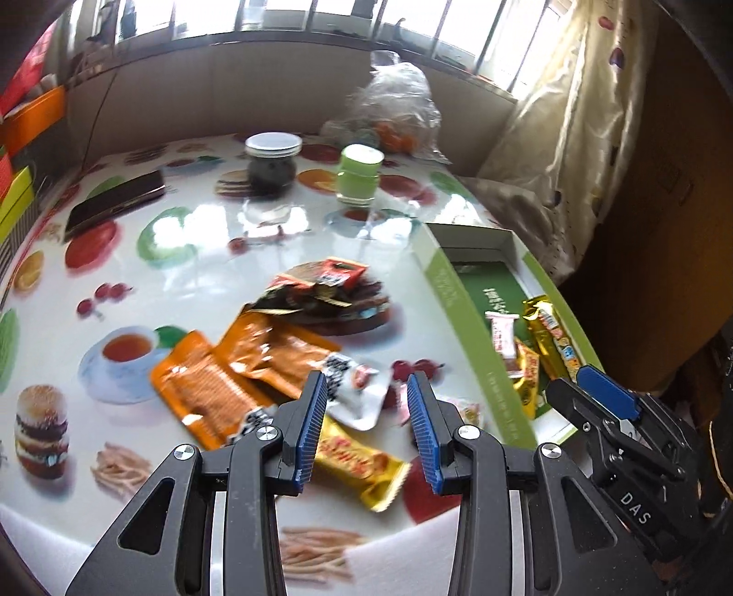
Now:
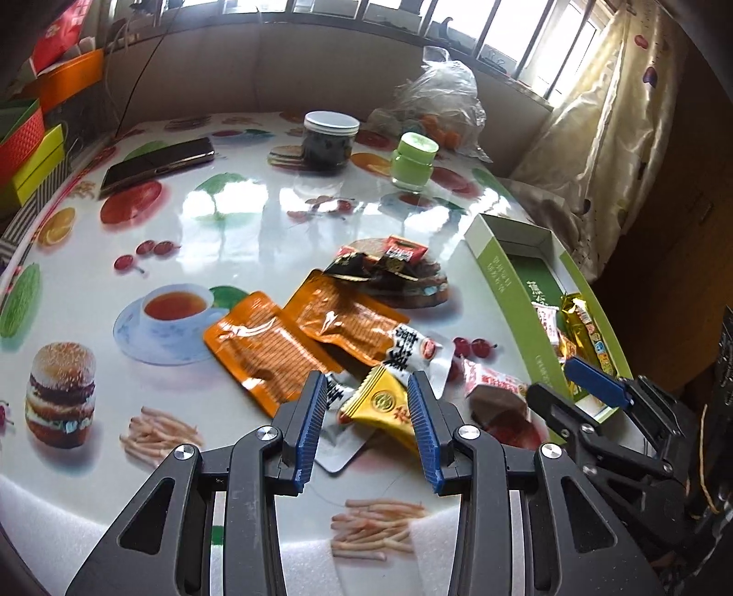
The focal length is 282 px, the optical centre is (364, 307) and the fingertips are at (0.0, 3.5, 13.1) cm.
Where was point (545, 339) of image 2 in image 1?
[496, 354]
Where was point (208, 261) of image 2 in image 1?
[156, 301]
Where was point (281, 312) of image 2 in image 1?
[215, 350]
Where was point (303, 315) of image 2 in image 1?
[235, 351]
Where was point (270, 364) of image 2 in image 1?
[204, 401]
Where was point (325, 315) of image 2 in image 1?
[257, 349]
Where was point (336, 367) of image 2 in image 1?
[265, 401]
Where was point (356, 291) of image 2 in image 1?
[287, 323]
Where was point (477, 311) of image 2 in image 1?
[422, 329]
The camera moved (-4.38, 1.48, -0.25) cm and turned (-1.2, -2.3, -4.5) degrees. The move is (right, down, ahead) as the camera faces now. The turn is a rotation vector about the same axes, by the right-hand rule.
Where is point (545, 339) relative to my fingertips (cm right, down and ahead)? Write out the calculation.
In image 1: (496, 354)
Lens distortion: too large to triangulate
Estimated depth ≈ 19.7 cm
Right of the camera ≈ 14.9 cm
Down from the camera ≈ 2.6 cm
Offset = (right, down, depth) - fingertips = (14.9, 2.6, 19.7) - (0.0, 3.5, 13.1) = (14.9, -0.9, 6.6) cm
If I closed now, would that point be between the fingertips? no
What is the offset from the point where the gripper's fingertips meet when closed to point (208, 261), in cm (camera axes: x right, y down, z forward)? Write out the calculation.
In image 1: (156, 301)
Lens distortion: too large to triangulate
Estimated depth ≈ 20.1 cm
Right of the camera ≈ -12.6 cm
Down from the camera ≈ -3.8 cm
Offset = (right, down, depth) - fingertips = (-12.6, -3.8, 20.1) - (0.0, 3.5, 13.1) = (-12.6, -7.3, 7.0) cm
If I closed now, would that point be between the fingertips? no
